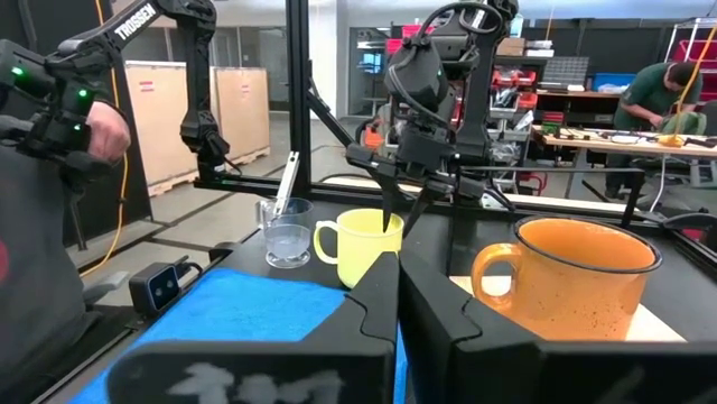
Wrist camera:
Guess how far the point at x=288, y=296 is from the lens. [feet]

1.5 ft

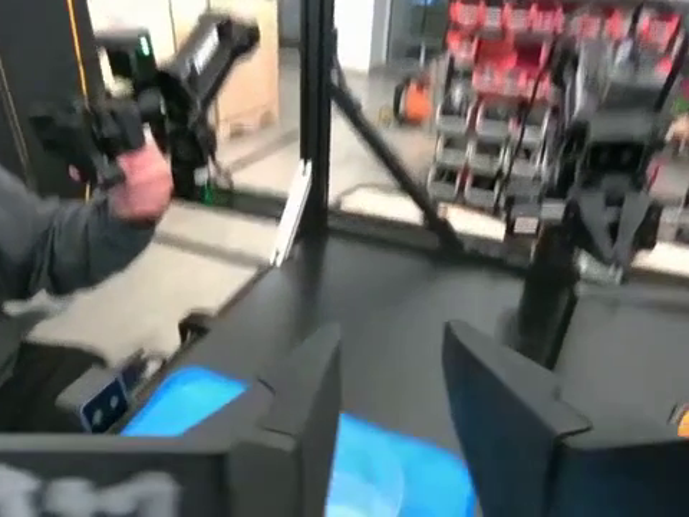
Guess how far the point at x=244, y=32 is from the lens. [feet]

2.3 ft

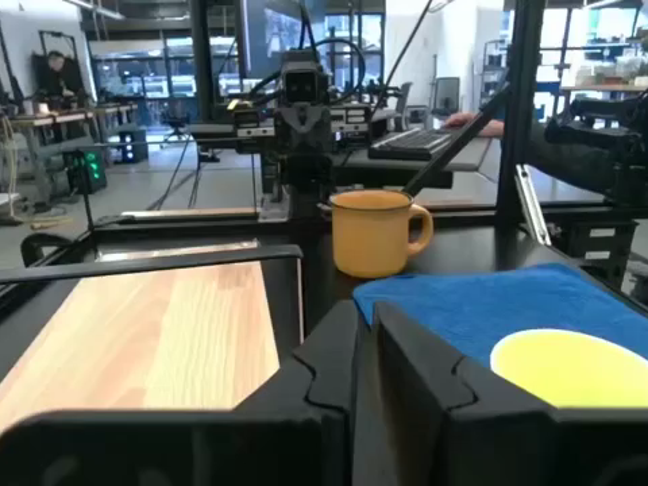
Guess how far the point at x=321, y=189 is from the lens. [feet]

2.5 ft

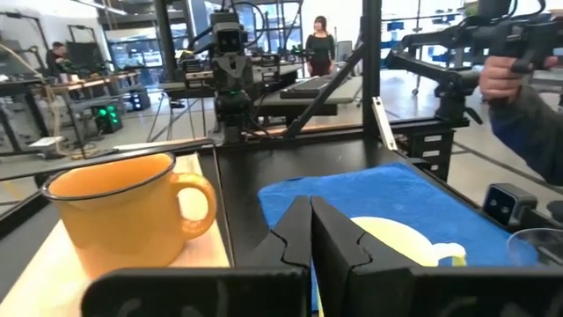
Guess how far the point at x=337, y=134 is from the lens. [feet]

2.4 ft

